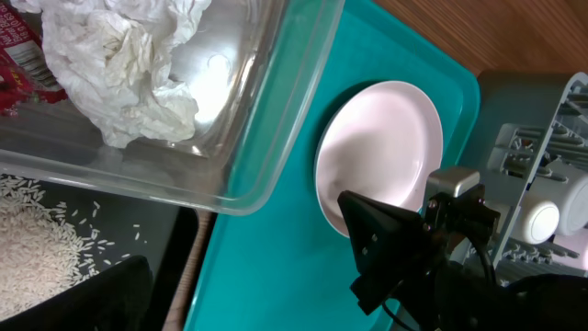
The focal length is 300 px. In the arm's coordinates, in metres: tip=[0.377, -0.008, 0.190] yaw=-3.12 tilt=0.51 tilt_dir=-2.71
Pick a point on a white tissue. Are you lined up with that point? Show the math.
White tissue: at (111, 38)
Where the gripper would land: (193, 152)
Error right in the image ≈ -0.049 m
Error up in the image ≈ 0.084 m
Image right, in the arm's axes = (cos(yaw), sin(yaw)) = (cos(-3.12), sin(-3.12)) = (-1.000, -0.022)
Image up, in the arm's axes = (-sin(yaw), cos(yaw)) = (0.022, -1.000)
Move = error right * image right + error up * image up = -0.049 * (-1.000, -0.022) + 0.084 * (0.022, -1.000) = (0.051, -0.083) m
Goal = tip + move = (0.377, -0.008) + (0.051, -0.083) = (0.428, -0.091) m
Distance to move = sqrt(0.051^2 + (-0.083)^2) = 0.097 m
Lined up (within 0.02 m)? 0.097 >= 0.02, so no
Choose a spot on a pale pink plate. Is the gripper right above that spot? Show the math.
Pale pink plate: at (380, 146)
Where the gripper would land: (193, 152)
Error right in the image ≈ 0.213 m
Error up in the image ≈ -0.011 m (as if seen from straight overhead; perspective puts the point's pixel above the landing spot)
Image right, in the arm's axes = (cos(yaw), sin(yaw)) = (cos(-3.12), sin(-3.12)) = (-1.000, -0.022)
Image up, in the arm's axes = (-sin(yaw), cos(yaw)) = (0.022, -1.000)
Move = error right * image right + error up * image up = 0.213 * (-1.000, -0.022) + (-0.011) * (0.022, -1.000) = (-0.213, 0.006) m
Goal = tip + move = (0.377, -0.008) + (-0.213, 0.006) = (0.164, -0.002) m
Distance to move = sqrt((-0.213)^2 + 0.006^2) = 0.213 m
Lined up (within 0.02 m)? 0.213 >= 0.02, so no
